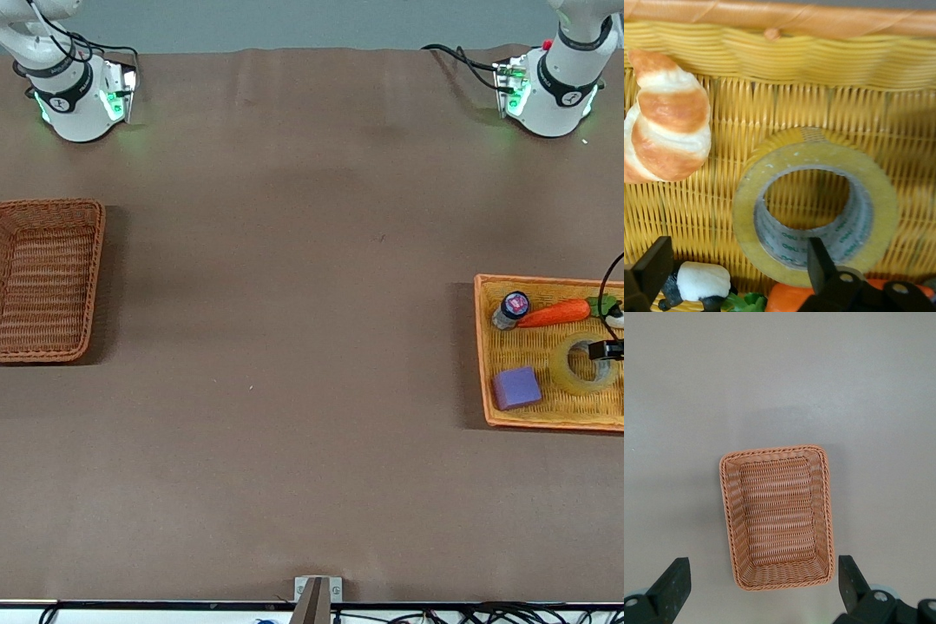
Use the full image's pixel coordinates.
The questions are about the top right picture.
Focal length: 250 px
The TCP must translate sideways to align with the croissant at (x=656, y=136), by 5.2 centimetres to the left.
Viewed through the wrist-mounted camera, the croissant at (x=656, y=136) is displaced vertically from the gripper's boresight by 7.6 centimetres up.
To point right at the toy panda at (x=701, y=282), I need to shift 3.7 centimetres to the left and 5.1 centimetres down.
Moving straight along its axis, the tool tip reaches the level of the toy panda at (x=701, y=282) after 5.1 centimetres.
